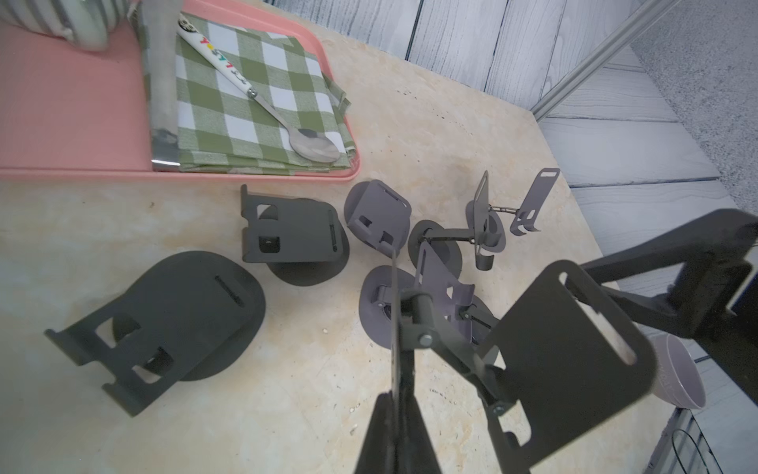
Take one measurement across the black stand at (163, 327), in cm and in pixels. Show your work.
True span: about 6.9 cm
Edges: (135, 281), (194, 379)
Span in pixels = sqrt((194 - 135)^2 + (379 - 281)^2) = 114 px
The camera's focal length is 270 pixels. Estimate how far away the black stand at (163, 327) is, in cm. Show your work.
Depth = focal length * true span / span in pixels = 270 * 6.9 / 114 = 16.3 cm
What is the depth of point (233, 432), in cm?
17.4
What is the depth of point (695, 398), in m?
0.459
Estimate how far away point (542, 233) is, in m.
0.501
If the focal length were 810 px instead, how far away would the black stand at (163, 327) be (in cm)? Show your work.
Depth = focal length * true span / span in pixels = 810 * 6.9 / 114 = 49.0 cm
